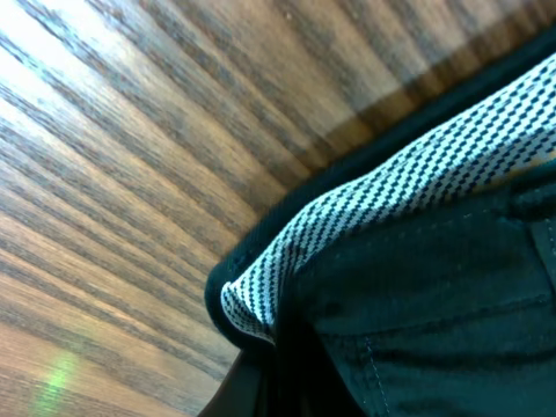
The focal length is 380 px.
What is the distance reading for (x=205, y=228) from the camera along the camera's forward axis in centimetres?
7.7

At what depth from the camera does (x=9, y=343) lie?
106mm

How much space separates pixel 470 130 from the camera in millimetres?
62

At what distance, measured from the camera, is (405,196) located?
71 mm

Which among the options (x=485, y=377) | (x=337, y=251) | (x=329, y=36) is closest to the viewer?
(x=329, y=36)

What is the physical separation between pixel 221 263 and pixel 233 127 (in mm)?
33

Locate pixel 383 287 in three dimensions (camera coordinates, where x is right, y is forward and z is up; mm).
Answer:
(24, 85, -18)

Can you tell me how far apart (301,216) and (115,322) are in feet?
0.199

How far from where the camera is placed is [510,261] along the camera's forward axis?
80mm

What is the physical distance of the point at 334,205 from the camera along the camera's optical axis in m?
0.072

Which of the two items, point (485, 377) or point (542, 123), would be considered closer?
point (542, 123)

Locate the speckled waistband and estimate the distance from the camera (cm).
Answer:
(403, 198), 7.1 cm

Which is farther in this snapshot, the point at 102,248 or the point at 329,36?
the point at 102,248

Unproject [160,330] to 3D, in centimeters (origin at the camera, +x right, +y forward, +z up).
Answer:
(-3.1, 10.1, -3.3)

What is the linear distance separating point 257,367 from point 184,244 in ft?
0.095

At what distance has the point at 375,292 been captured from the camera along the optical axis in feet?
0.282

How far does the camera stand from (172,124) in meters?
0.062

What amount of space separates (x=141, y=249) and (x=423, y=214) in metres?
0.059
